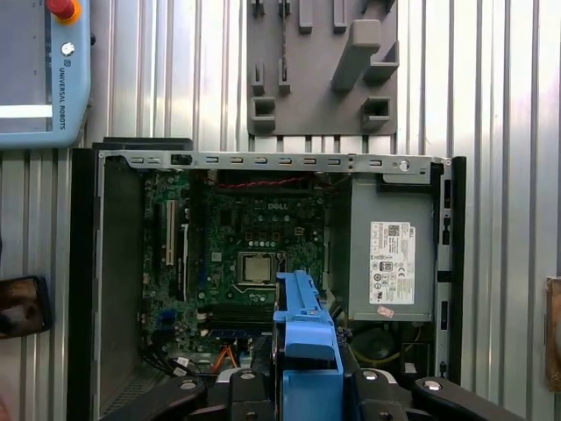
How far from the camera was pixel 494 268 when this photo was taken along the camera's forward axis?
1.587 ft

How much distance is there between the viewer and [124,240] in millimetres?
390

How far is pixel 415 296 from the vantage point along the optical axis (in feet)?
1.069

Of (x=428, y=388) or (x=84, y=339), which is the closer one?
(x=428, y=388)

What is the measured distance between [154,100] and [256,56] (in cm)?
15.5

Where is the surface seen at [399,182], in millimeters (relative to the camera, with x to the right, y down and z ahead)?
(108, -29, 315)

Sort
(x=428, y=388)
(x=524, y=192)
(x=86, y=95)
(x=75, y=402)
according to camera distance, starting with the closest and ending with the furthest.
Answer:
(x=428, y=388), (x=75, y=402), (x=86, y=95), (x=524, y=192)

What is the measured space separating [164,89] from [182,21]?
0.099 meters

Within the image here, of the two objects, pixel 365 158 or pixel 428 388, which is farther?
pixel 365 158

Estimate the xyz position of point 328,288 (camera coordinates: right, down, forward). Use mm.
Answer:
(65, 101, 471)

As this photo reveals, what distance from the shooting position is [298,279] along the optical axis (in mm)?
219

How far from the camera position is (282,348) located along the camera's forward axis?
0.131m

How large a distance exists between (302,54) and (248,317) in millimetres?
367

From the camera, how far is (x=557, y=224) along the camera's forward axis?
0.482 m

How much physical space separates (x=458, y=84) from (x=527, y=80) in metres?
0.098

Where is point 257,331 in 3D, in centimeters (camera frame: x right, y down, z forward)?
(-3.0, 15.3, 45.2)

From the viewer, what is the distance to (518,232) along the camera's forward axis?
19.03 inches

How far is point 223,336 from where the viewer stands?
17.33 inches

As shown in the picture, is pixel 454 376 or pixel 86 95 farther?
pixel 86 95

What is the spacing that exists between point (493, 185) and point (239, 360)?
41.9cm

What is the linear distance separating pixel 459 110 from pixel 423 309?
0.307 m

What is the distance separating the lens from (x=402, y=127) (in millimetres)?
485

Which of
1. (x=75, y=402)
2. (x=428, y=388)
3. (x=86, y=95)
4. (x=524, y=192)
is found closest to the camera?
(x=428, y=388)
